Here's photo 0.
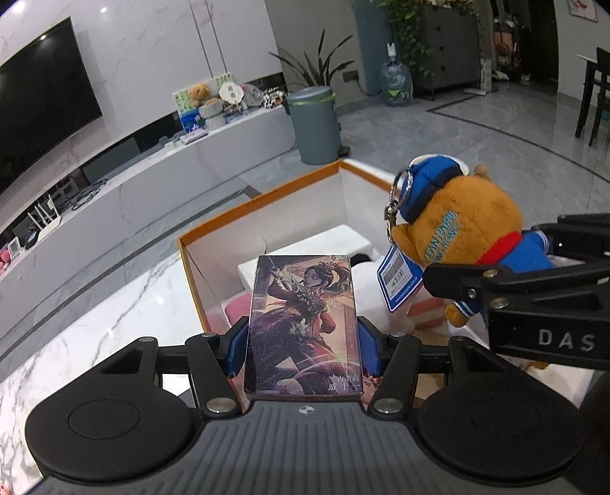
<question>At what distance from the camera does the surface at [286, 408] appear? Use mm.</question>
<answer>61 mm</answer>
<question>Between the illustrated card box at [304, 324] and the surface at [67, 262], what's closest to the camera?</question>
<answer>The illustrated card box at [304, 324]</answer>
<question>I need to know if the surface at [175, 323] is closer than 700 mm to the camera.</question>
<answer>Yes</answer>
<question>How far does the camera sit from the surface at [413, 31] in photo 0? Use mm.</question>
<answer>1640 mm</answer>
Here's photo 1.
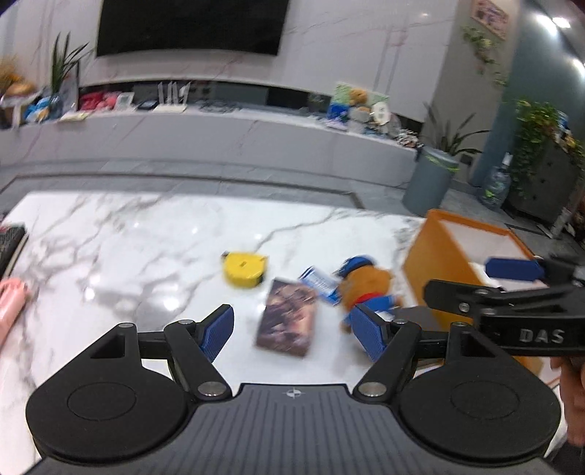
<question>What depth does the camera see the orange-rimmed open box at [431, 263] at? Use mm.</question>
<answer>336 mm</answer>
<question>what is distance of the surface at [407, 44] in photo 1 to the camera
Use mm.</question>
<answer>1352 mm</answer>
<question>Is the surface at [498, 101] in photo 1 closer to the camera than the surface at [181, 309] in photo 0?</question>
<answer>No</answer>
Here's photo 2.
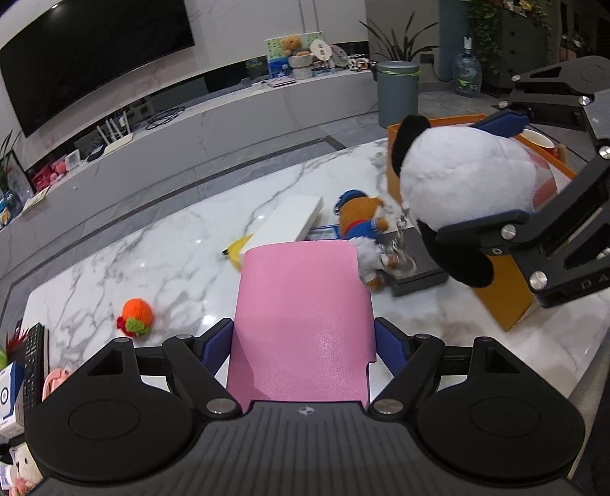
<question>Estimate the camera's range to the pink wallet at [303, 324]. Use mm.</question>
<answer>128 mm</answer>
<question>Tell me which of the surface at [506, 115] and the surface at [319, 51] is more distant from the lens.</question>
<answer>The surface at [319, 51]</answer>
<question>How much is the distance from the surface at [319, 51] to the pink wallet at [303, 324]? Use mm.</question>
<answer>1849 mm</answer>
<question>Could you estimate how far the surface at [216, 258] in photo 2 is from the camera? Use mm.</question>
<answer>388 mm</answer>
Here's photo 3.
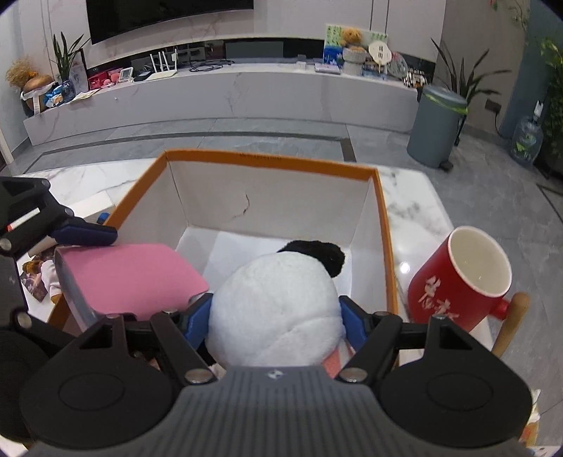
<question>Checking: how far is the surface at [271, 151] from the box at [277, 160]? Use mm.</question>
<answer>1030 mm</answer>
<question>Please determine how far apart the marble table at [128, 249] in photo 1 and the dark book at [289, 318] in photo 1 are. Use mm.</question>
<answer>247 mm</answer>
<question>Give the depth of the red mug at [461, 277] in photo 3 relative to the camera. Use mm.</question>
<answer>179 mm</answer>
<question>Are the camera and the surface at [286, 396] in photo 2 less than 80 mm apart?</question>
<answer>No</answer>
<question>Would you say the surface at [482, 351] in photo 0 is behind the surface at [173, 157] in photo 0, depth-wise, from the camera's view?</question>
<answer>No</answer>
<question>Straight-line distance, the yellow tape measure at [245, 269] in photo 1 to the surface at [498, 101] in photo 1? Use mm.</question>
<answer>2526 mm</answer>
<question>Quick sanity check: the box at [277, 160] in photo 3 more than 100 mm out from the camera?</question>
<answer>Yes</answer>
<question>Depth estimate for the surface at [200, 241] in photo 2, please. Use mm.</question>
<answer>416 mm</answer>
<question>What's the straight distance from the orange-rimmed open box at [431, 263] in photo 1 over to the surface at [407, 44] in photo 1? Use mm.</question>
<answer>1802 mm</answer>
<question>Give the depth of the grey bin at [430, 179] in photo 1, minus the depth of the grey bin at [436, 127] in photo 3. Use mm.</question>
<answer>385 mm</answer>
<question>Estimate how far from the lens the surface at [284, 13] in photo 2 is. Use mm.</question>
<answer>1262 mm</answer>
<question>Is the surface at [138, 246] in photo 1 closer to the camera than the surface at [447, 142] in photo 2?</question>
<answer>No</answer>
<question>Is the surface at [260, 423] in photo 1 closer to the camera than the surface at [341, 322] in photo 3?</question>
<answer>Yes</answer>
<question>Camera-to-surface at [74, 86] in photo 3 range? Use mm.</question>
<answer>1360 mm</answer>
